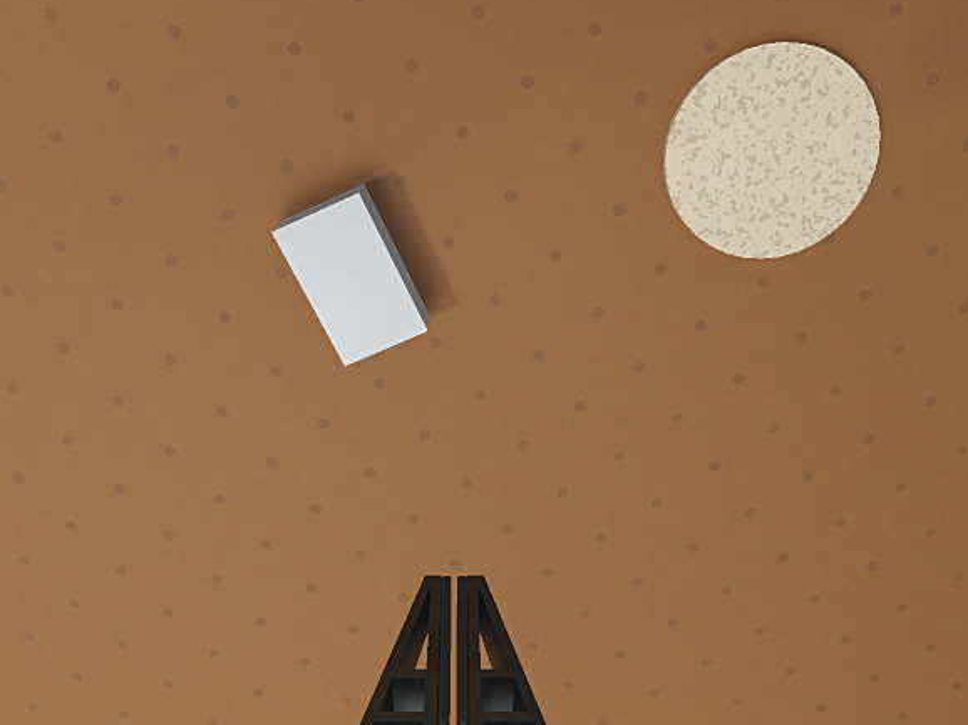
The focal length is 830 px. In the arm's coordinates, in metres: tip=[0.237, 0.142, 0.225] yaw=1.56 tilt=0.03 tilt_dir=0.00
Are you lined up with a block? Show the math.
Block: at (352, 275)
Where the gripper would land: (457, 243)
Error right in the picture ≈ -0.045 m
Error up in the picture ≈ -0.008 m
Picture right, in the arm's axes = (cos(yaw), sin(yaw)) = (cos(1.56), sin(1.56)) = (0.011, 1.000)
Picture up, in the arm's axes = (-sin(yaw), cos(yaw)) = (-1.000, 0.011)
Move = error right × picture right + error up × picture up = -0.045 × (0.011, 1.000) + (-0.008) × (-1.000, 0.011) = (0.008, -0.045) m
Target = tip + move = (0.237, 0.142) + (0.008, -0.045) = (0.245, 0.097) m
Distance to move = √(0.008² + (-0.045)²) = 0.046 m
Lined up (within 0.02 m)? 0.046 ≥ 0.02, so no
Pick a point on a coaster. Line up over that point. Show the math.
Coaster: at (771, 149)
Where the gripper would land: (457, 243)
Error right in the picture ≈ 0.133 m
Error up in the picture ≈ 0.044 m
Picture right, in the arm's axes = (cos(yaw), sin(yaw)) = (cos(1.56), sin(1.56)) = (0.011, 1.000)
Picture up, in the arm's axes = (-sin(yaw), cos(yaw)) = (-1.000, 0.011)
Move = error right × picture right + error up × picture up = 0.133 × (0.011, 1.000) + 0.044 × (-1.000, 0.011) = (-0.043, 0.133) m
Target = tip + move = (0.237, 0.142) + (-0.043, 0.133) = (0.194, 0.275) m
Distance to move = √((-0.043)² + 0.133²) = 0.140 m
Lined up already (within 0.02 m)? 0.140 ≥ 0.02, so no
